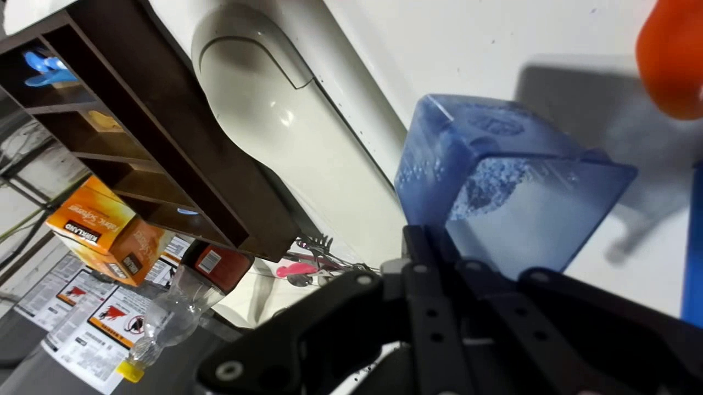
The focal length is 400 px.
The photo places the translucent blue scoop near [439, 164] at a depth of 0.158 m.
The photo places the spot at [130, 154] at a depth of 0.450 m.
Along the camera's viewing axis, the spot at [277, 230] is 0.463 m out.
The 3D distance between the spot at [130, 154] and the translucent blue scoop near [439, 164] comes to 0.408 m.
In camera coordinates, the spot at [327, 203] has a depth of 0.400 m.
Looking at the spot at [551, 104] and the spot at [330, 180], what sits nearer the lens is the spot at [551, 104].
